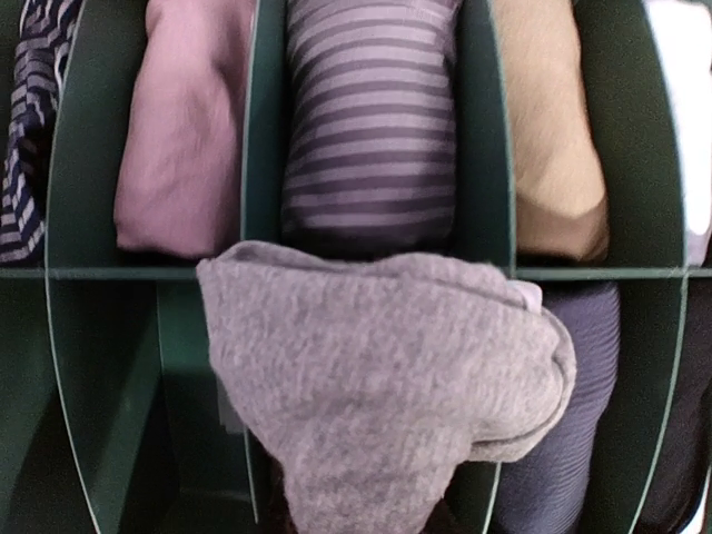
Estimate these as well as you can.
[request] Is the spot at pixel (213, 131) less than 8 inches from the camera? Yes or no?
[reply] Yes.
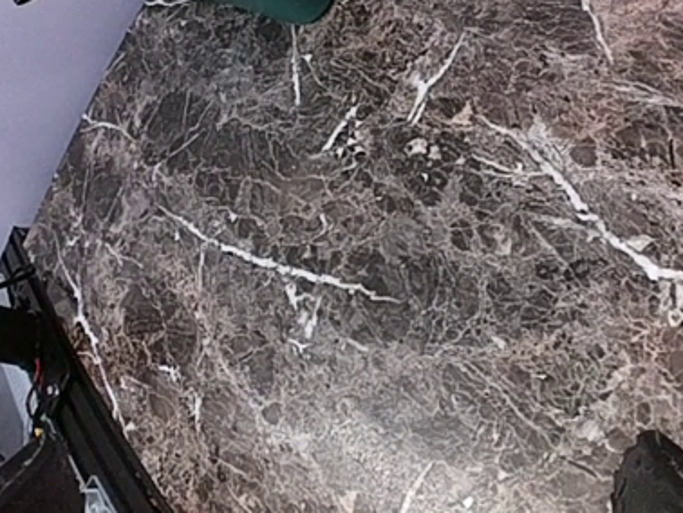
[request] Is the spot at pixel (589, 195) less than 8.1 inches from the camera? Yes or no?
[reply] No.
